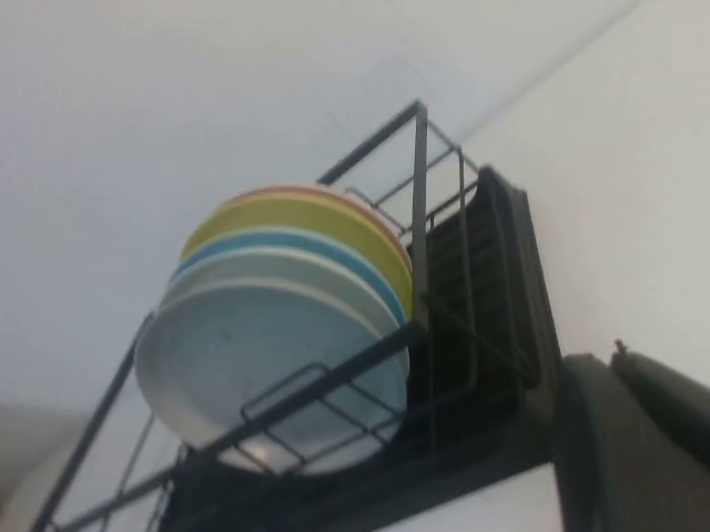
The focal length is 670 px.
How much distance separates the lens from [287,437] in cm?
45.2

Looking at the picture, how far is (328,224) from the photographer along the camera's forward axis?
1.358ft

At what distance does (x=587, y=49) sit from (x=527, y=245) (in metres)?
0.283

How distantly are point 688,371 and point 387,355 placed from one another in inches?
6.13

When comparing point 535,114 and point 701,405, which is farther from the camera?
point 535,114

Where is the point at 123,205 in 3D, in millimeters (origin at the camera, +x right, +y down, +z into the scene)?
(-246, -75, 745)

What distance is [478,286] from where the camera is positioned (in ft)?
1.478

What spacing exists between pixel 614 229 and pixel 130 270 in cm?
55.9

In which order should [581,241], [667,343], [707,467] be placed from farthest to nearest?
[581,241], [667,343], [707,467]

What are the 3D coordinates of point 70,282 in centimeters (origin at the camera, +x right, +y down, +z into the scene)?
(-33.2, 1.0, 81.2)

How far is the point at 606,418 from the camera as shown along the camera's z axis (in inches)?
3.54

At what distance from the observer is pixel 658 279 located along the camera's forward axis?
1.319ft

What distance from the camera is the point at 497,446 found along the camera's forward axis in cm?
37.5

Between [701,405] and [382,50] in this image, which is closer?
[701,405]

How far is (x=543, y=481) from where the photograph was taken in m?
0.368

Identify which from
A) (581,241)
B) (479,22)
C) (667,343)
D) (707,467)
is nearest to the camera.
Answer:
(707,467)

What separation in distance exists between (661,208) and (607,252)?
43mm

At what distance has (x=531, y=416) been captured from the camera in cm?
35.9

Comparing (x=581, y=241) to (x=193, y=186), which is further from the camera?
(x=193, y=186)

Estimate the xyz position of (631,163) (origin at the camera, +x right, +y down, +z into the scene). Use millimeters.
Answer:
(209, -81, 495)

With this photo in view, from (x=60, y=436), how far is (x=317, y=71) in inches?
26.76

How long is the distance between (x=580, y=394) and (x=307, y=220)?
321 mm

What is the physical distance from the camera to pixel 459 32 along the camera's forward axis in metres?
0.642
